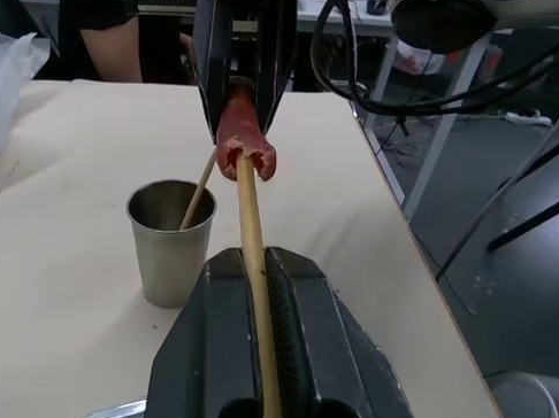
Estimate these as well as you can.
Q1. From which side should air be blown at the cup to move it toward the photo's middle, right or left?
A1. left

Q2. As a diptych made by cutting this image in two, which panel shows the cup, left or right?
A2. left

